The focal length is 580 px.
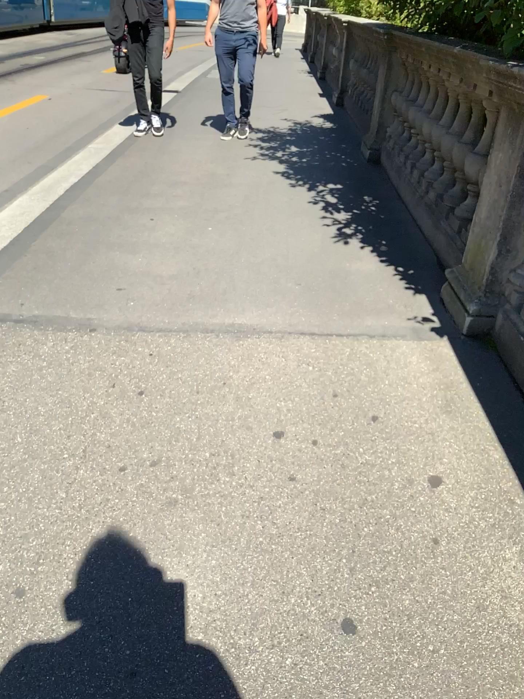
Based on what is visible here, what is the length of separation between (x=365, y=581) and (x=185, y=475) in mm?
613

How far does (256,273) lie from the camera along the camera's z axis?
122 inches

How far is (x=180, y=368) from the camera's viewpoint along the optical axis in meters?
2.28

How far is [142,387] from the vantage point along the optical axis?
2.15 m

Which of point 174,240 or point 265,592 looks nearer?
point 265,592

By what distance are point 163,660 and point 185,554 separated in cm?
28

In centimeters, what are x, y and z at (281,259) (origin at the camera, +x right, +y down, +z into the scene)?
(10, -49, 327)

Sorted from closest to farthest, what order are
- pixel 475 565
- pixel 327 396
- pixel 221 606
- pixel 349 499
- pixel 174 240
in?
pixel 221 606 < pixel 475 565 < pixel 349 499 < pixel 327 396 < pixel 174 240

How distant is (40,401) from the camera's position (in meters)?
2.04

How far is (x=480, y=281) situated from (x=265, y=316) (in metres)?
0.95

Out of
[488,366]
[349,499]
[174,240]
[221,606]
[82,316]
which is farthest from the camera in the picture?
[174,240]

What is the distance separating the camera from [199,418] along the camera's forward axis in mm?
2012

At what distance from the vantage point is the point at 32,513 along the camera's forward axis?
63.2 inches

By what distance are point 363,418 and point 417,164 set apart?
8.43 feet

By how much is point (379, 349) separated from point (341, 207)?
1926 mm

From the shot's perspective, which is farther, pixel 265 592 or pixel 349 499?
pixel 349 499

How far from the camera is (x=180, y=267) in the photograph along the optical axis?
10.2ft

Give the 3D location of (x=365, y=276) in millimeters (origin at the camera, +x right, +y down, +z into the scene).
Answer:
(547, -382, 3107)

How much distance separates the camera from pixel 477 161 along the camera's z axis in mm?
3080

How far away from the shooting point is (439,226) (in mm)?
3365

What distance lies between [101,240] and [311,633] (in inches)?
106

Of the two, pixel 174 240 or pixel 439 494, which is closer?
pixel 439 494

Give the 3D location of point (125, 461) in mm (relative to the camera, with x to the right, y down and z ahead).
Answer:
(-427, 353, 1807)
